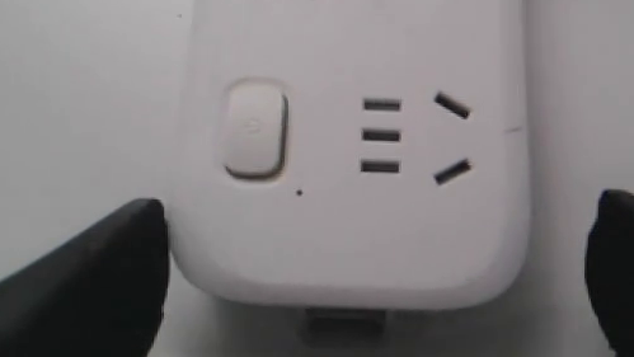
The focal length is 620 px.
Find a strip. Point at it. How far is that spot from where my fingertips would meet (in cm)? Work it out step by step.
Where the fingertips would meet: at (381, 264), depth ≈ 12.0 cm
Strip: at (361, 75), depth ≈ 12.9 cm
Forward = object depth − fingertip depth = 12.9 − 12.0 = 0.9 cm
Right of the fingertips ≈ -0.4 cm
Down from the fingertips ≈ -3.6 cm
Distance = √(forward² + right² + down²) = √(0.9² + (-0.4)² + (-3.6)²) = 3.7 cm
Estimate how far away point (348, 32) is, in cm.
13.1
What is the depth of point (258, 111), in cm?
12.5
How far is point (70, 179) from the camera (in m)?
0.149
